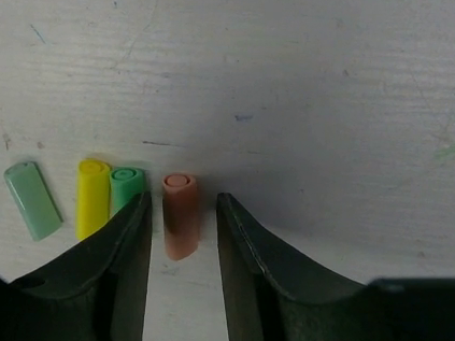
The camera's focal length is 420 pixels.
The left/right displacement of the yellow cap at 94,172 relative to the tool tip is 32 mm left.
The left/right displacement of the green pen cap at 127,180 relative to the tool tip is 20 mm left.
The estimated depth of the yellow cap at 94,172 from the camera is 153 mm.
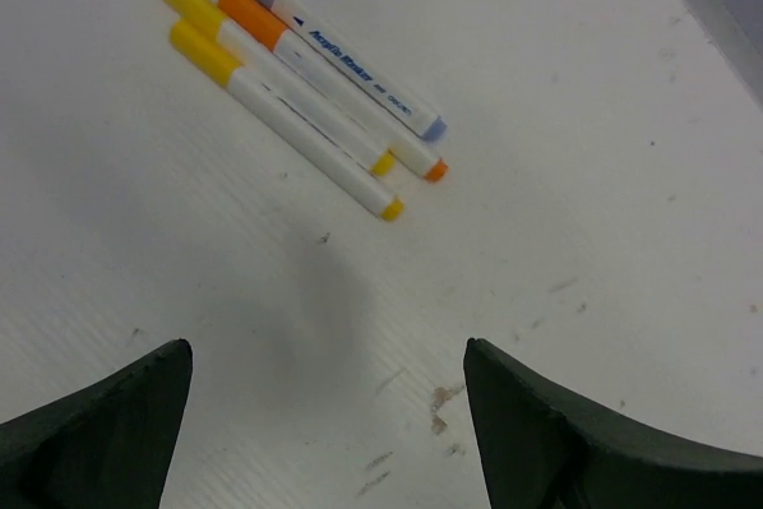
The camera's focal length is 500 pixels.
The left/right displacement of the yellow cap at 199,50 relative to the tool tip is 59 mm left.
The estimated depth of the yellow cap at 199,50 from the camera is 207 mm.
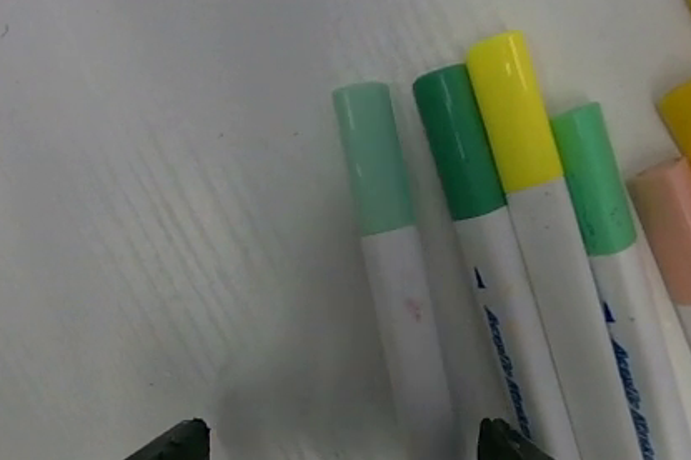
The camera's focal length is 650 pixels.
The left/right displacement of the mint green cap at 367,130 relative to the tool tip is 4 mm right.
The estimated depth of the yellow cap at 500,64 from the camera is 128 mm.
